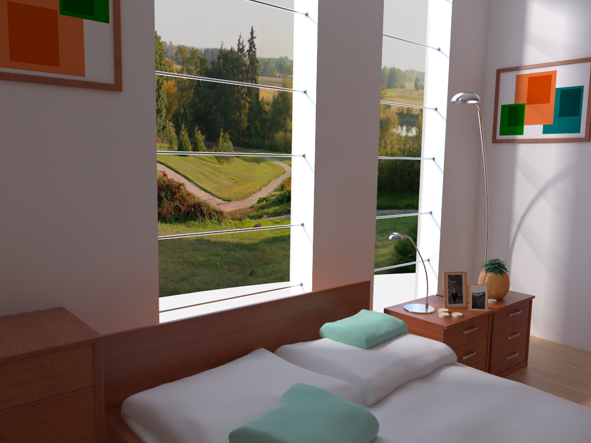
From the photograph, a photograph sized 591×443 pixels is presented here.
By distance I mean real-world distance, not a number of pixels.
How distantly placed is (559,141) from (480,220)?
780mm

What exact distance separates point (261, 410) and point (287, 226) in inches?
48.0

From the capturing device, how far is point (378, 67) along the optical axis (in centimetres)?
295

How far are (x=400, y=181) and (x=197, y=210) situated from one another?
2213 mm

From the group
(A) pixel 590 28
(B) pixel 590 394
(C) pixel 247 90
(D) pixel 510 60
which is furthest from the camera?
(C) pixel 247 90

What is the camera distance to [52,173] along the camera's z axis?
6.12 ft

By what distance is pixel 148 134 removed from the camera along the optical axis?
6.86 feet

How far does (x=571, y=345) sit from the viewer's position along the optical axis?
337cm

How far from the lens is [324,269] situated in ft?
9.29

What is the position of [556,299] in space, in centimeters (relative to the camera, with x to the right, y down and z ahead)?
(174, 52, 342)

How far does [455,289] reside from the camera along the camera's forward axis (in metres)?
2.69

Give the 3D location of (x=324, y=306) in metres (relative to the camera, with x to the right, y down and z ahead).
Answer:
(0.14, 0.42, 2.50)

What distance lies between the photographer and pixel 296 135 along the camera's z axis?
2795mm

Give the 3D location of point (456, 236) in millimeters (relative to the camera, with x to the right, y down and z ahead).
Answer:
(1158, 110, 3674)

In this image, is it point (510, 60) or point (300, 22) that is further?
point (510, 60)

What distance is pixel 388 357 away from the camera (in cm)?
208

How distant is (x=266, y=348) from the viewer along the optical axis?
2.29 metres

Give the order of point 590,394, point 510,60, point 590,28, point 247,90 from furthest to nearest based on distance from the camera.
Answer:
point 247,90 → point 510,60 → point 590,28 → point 590,394

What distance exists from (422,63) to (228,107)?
2.16m

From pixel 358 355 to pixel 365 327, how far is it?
19 centimetres

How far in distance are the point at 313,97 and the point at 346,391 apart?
4.97 ft

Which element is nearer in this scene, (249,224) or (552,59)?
(552,59)

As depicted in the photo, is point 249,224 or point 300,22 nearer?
point 300,22
